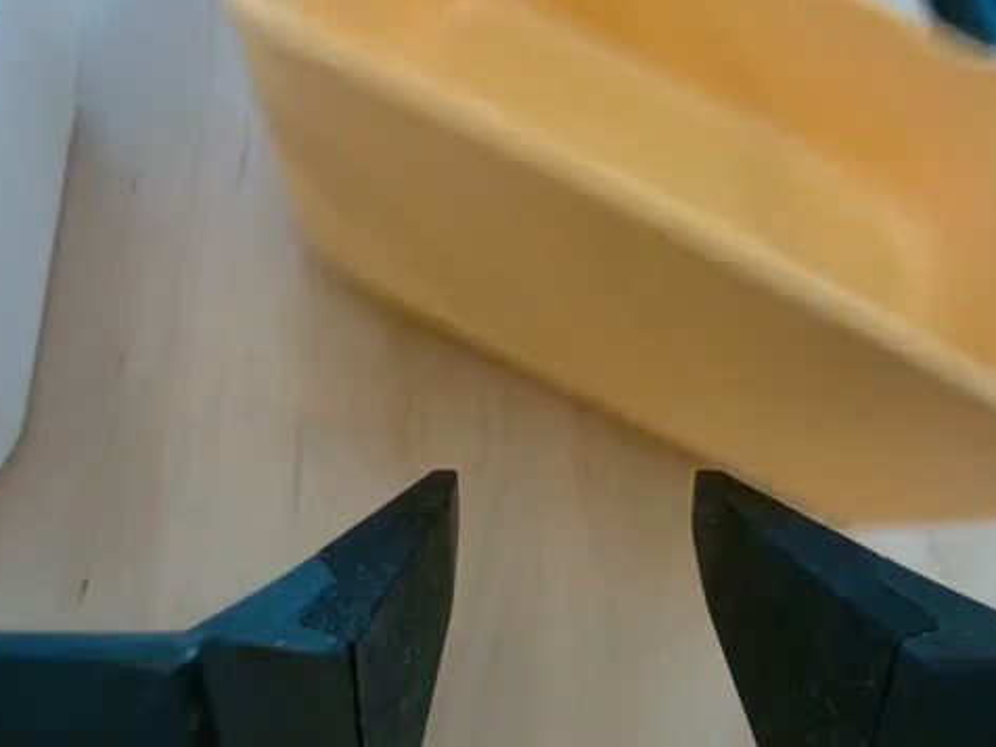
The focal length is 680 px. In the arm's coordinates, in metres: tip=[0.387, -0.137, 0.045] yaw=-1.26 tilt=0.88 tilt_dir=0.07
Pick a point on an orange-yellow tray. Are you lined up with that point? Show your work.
Orange-yellow tray: pixel (712, 266)
Where the gripper would land if lowered vertically: (500, 560)
Offset right in the image ≈ 0.008 m
Offset up in the image ≈ 0.022 m
Image right, in the arm's axes = (cos(yaw), sin(yaw)) = (cos(-1.26), sin(-1.26)) = (0.306, -0.952)
Image up, in the arm's axes = (-sin(yaw), cos(yaw)) = (0.952, 0.306)
Move = offset right × image right + offset up × image up = 0.008 × (0.306, -0.952) + 0.022 × (0.952, 0.306) = (0.023, -0.001) m
Goal = tip + move = (0.387, -0.137) + (0.023, -0.001) = (0.410, -0.138) m
Distance to move = √(0.023² + (-0.001)²) = 0.023 m
Lined up (within 0.02 m)? 0.023 ≥ 0.02, so no
